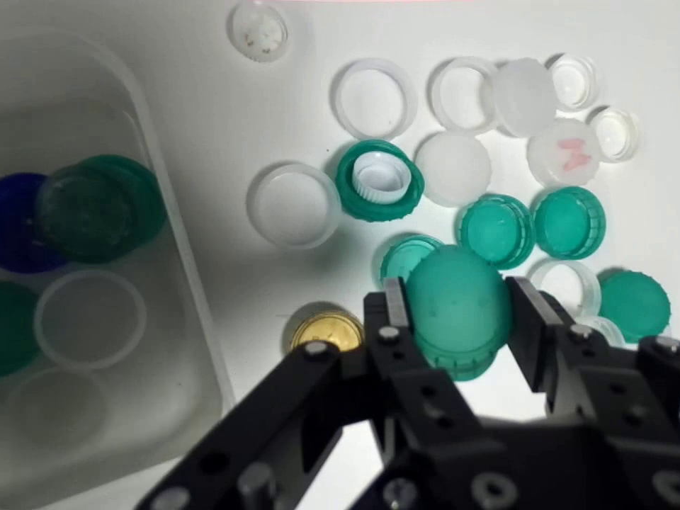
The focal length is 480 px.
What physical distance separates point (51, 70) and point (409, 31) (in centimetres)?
16.8

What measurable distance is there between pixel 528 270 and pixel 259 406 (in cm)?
20.2

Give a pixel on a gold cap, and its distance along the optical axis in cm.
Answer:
(332,329), 23.5 cm

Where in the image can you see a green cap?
(460,312)

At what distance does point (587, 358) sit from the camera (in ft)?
0.363

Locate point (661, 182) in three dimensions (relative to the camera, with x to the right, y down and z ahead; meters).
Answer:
(0.191, -0.043, 0.279)

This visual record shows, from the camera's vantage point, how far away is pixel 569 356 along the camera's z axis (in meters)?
0.111

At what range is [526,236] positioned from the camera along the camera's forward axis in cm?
25.6

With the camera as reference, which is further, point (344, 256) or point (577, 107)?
point (577, 107)

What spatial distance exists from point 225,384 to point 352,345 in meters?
0.062

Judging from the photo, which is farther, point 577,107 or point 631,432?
point 577,107

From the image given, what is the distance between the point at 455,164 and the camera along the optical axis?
246 millimetres

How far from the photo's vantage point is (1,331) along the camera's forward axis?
20.0cm

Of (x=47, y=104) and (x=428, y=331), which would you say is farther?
(x=47, y=104)

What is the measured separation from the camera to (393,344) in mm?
120

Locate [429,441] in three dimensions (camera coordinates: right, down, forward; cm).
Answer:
(1.5, 3.2, 8.1)

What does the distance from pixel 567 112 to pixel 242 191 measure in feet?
0.605

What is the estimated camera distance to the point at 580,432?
0.088 meters

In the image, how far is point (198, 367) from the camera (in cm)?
22.6

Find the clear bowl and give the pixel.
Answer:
(162, 184)
